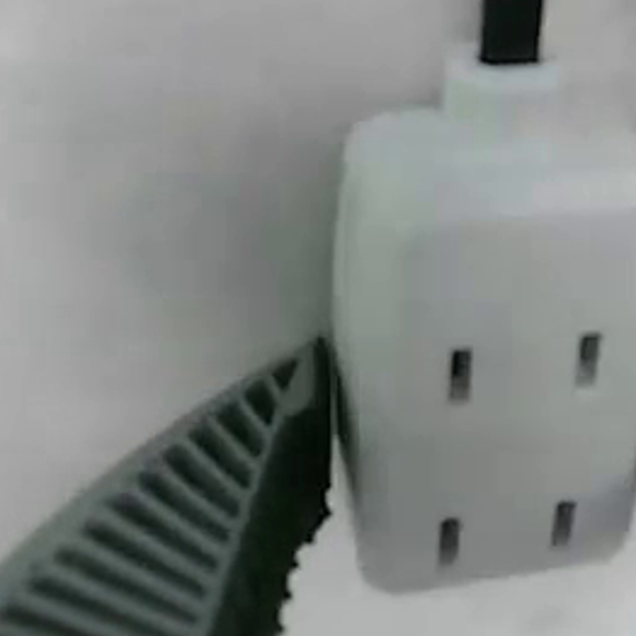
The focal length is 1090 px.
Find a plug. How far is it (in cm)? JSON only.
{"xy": [506, 219], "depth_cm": 10.5}
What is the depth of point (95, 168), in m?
0.114
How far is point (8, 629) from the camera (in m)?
0.084
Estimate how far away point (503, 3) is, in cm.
10.8
